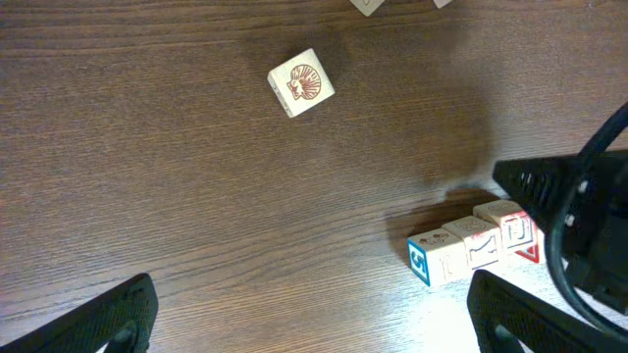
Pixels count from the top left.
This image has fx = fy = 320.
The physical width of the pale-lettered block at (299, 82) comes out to 1.2 in.
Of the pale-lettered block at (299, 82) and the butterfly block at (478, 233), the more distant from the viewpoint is the butterfly block.
